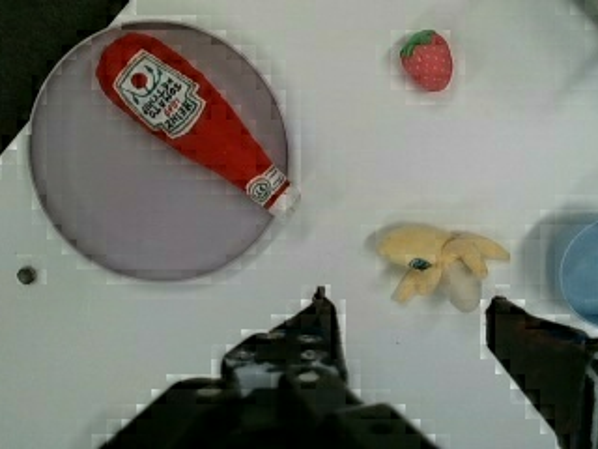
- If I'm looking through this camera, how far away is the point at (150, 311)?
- 58.5cm
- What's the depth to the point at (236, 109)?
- 56.1cm
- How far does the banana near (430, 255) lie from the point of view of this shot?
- 57.2cm
